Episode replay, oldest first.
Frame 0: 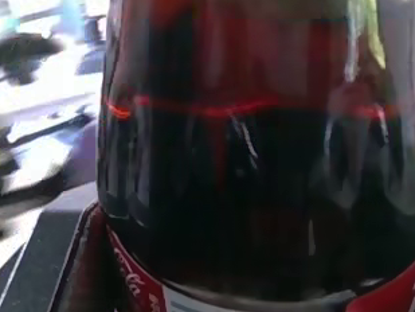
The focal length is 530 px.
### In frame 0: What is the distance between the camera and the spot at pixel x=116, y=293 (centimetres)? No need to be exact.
approx. 8 cm

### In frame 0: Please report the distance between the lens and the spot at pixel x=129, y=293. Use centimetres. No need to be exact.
approx. 7 cm

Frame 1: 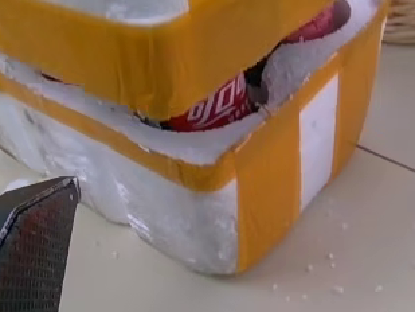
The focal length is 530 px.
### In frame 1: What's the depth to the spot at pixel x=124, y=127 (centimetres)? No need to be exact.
approx. 23 cm

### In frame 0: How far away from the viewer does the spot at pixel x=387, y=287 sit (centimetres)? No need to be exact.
approx. 6 cm

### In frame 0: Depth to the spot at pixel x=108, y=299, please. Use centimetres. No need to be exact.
approx. 7 cm

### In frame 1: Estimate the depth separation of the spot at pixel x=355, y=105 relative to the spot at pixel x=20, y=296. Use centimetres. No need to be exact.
approx. 22 cm

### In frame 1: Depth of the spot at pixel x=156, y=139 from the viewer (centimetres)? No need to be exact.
approx. 22 cm

